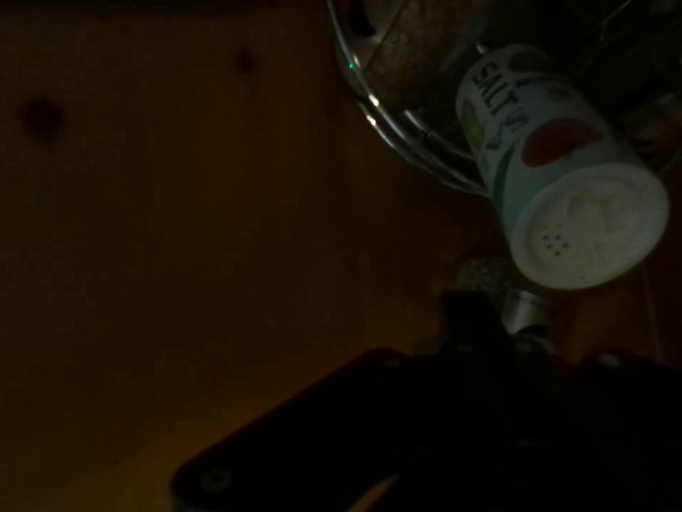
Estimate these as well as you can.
Is the small bottle at (x=526, y=309) nearer than 0.3 m to the camera or not? Return a boolean. Answer: true
Given point (x=140, y=156) and point (x=218, y=481), return the one farther from the camera. Answer: point (x=140, y=156)
Please report the distance between the lens and point (x=63, y=80). (Unit: metres) Roughly is fine. Answer: 0.20 m
So how far away from us is point (x=361, y=334) in this picture? (Unit: metres) Roughly is fine. Answer: 0.21 m
Checking: how far is point (x=590, y=148) from point (x=145, y=89)? (Unit: metres) Roughly is fine. Answer: 0.16 m
How far off is the small bottle at (x=526, y=309) from point (x=361, y=334)? (Unit: metres) Roughly is fine. Answer: 0.07 m
How far would I have to move to get from point (x=218, y=481) to point (x=63, y=80) in a straight line? (Unit: metres) Roughly is fine. Answer: 0.17 m
